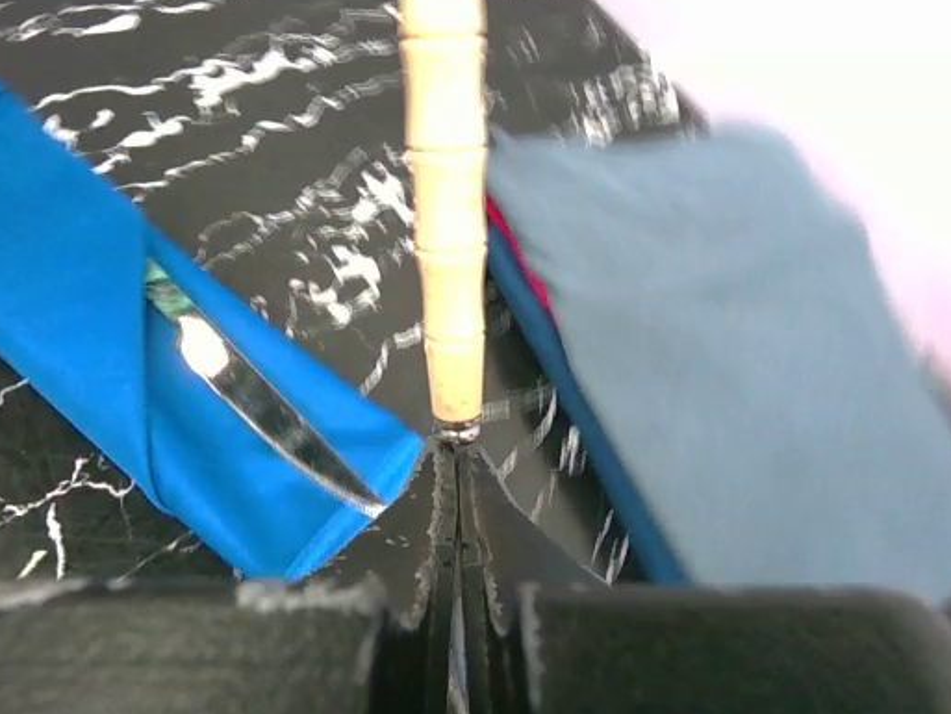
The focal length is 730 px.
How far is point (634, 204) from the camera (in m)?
0.396
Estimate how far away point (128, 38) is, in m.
0.371
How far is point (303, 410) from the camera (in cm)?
30.1
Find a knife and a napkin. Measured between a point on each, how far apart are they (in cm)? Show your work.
Knife: at (217, 360), depth ≈ 29.5 cm
Napkin: at (760, 397), depth ≈ 35.8 cm
Offset across the image ≈ 24.8 cm
Depth offset = 35.8 - 29.5 = 6.3 cm
Distance = √(offset across the image² + depth offset²) = √(24.8² + 6.3²) = 25.6 cm
